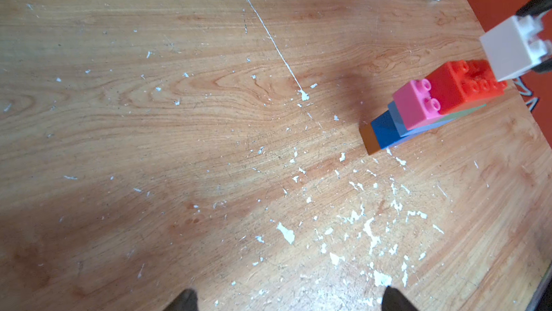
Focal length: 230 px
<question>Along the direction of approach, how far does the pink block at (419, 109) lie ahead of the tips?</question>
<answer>11.8 centimetres or so.</answer>
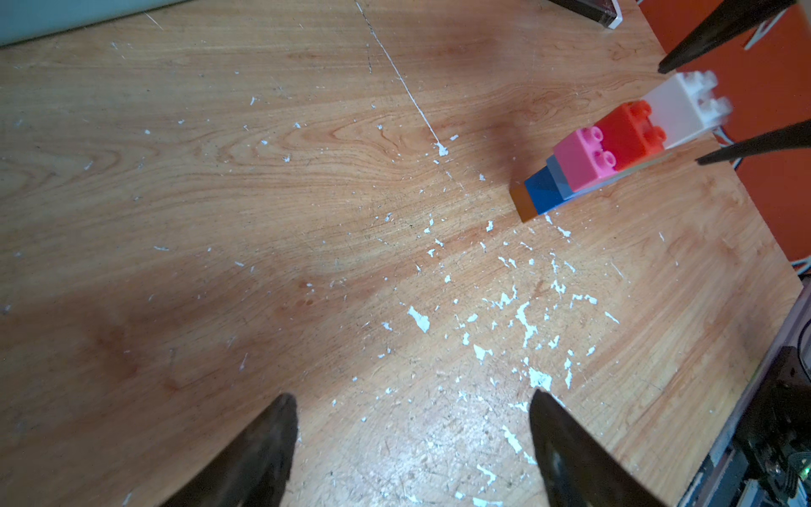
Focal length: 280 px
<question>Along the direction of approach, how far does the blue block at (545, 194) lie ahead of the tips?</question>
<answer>16.7 centimetres or so.</answer>
